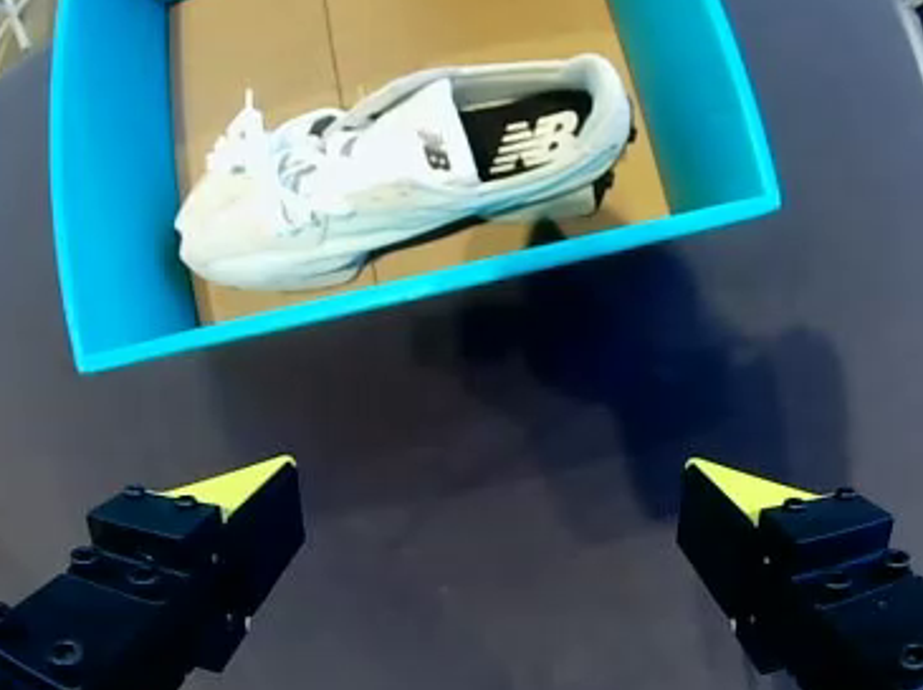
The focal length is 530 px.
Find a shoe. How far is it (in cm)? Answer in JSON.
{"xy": [453, 147], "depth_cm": 25.1}
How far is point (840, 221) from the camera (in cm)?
36.3
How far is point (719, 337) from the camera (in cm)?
36.3
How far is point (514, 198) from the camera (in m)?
0.271
